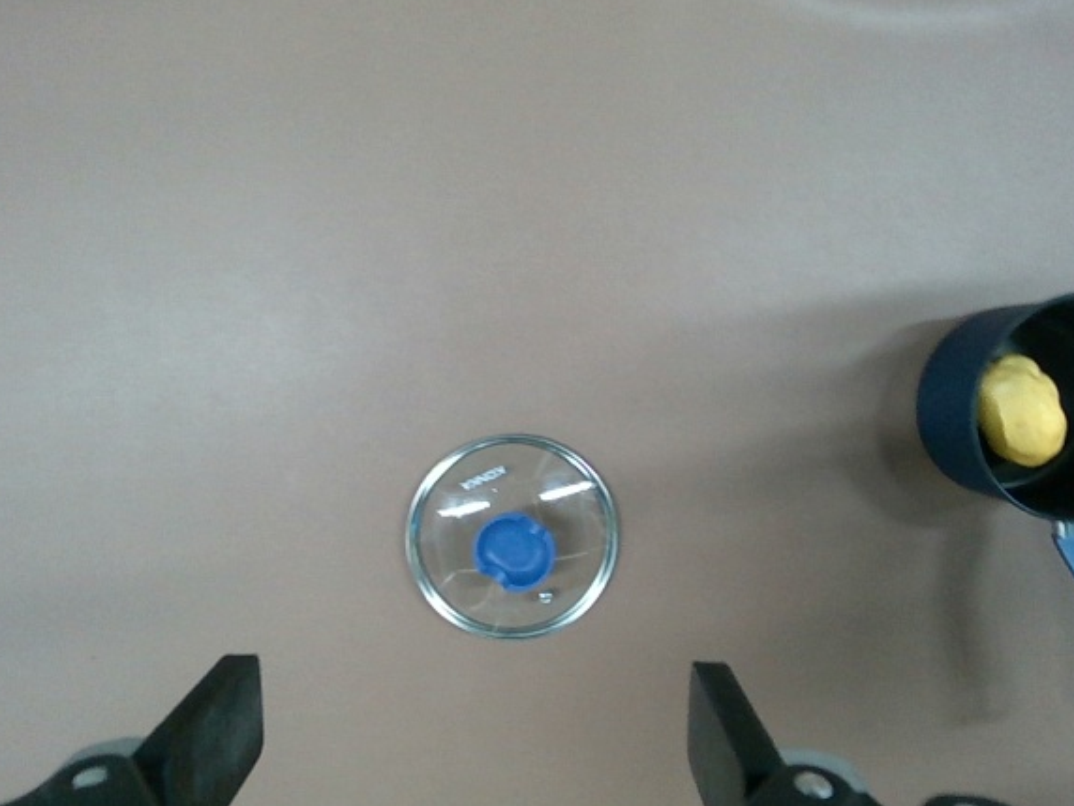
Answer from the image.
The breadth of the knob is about six centimetres.
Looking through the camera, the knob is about fifty-five centimetres away.
